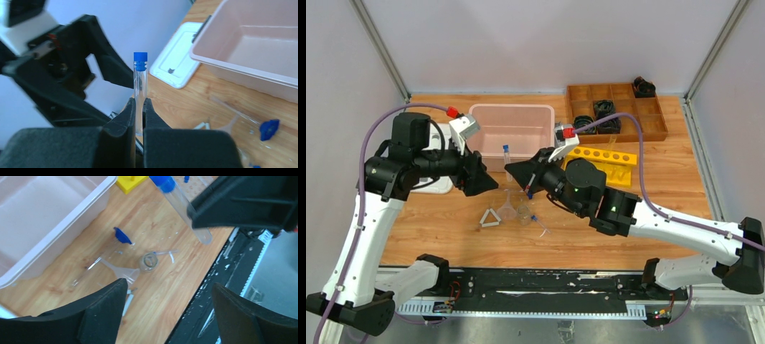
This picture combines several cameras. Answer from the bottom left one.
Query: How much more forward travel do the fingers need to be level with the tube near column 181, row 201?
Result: That'd be 1.4in.
